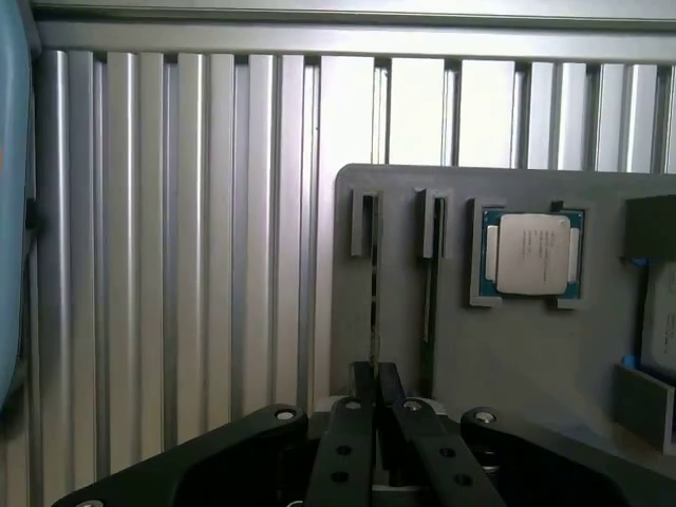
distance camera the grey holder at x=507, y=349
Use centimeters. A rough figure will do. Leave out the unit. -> 23
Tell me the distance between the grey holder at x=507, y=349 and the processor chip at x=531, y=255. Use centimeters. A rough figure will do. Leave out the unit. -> 6
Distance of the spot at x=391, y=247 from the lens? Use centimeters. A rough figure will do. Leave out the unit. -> 23
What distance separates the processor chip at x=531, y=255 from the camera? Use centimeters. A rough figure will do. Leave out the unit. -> 22
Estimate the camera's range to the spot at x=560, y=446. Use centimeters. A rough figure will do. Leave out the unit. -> 9
